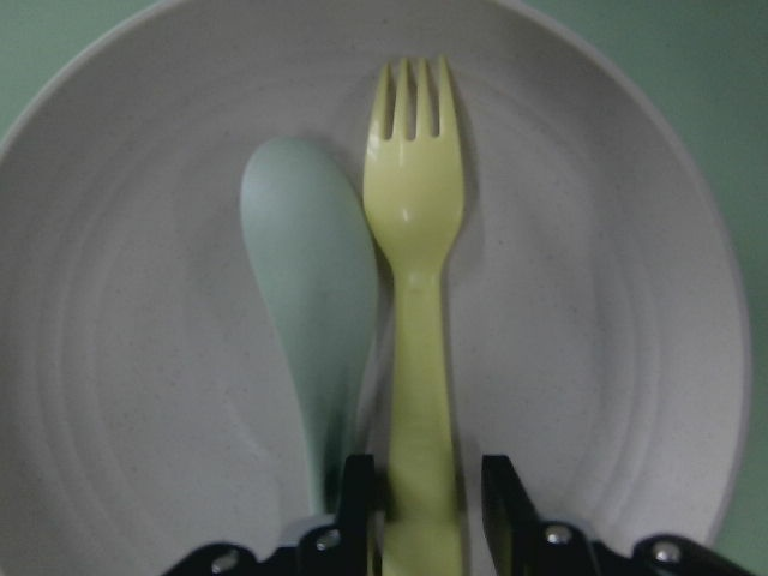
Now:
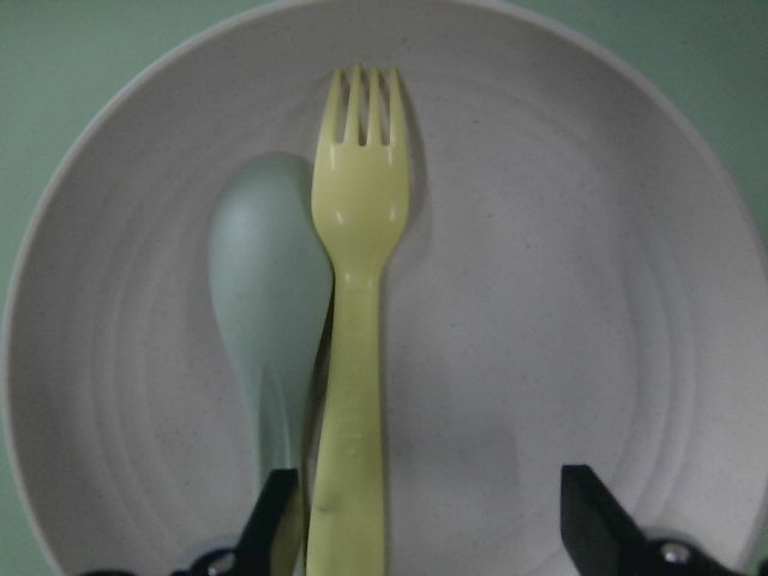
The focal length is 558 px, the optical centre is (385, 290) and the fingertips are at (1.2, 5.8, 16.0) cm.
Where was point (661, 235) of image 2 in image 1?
[633, 238]
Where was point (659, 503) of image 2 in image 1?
[616, 509]
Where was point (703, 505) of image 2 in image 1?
[660, 513]
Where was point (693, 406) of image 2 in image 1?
[655, 413]
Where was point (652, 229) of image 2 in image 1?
[624, 232]
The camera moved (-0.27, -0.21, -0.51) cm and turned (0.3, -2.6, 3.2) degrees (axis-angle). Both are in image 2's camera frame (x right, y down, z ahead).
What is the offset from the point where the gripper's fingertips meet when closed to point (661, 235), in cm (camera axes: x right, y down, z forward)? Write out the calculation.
Match in image 1: (633, 238)
Lens distortion: small
With the camera's turn undone = (633, 238) rotated by (-0.3, 2.6, -3.2) degrees = (660, 225)
Parallax in y = 225 − 235 = -10 px
Pixels from centre = 225 − 290 = -65 px
Depth = (focal length × move down − pixels from centre × move ahead) ÷ parallax = (558 × (-0.21) − (-65) × (-0.51)) ÷ (-10) = (-117.18 − 33.15) ÷ (-10) = -150.33 ÷ (-10) = 15.0 cm
Right of the camera = (x − centre x) × depth ÷ focal length = (661 − 385) × 15.0 ÷ 558 = 7.4 cm
Down from the camera = (y − centre y) × depth ÷ focal length = (235 − 290) × 15.0 ÷ 558 = -1.5 cm
Offset = (right, down, depth) − fingertips = (7.4, -1.5, 15.0) − (1.2, 5.8, 16.0) = (6.2, -7.3, -1.0) cm
Between the fingers? no
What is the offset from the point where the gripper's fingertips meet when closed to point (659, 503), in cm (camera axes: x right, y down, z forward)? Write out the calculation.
Match in image 1: (616, 509)
Lens distortion: small
With the camera's turn undone = (616, 509) rotated by (-0.3, 2.6, -3.2) degrees = (659, 503)
Parallax in x = 659 − 659 = 0 px, too small to triangulate
Estimated depth ≈ 15.9 cm
Right of the camera = (x − centre x) × depth ÷ focal length = (659 − 385) × 15.9 ÷ 558 = 7.8 cm
Down from the camera = (y − centre y) × depth ÷ focal length = (503 − 290) × 15.9 ÷ 558 = 6.1 cm
Offset = (right, down, depth) − fingertips = (7.8, 6.1, 15.9) − (1.2, 5.8, 16.0) = (6.6, 0.3, -0.1) cm
Between the fingers? no
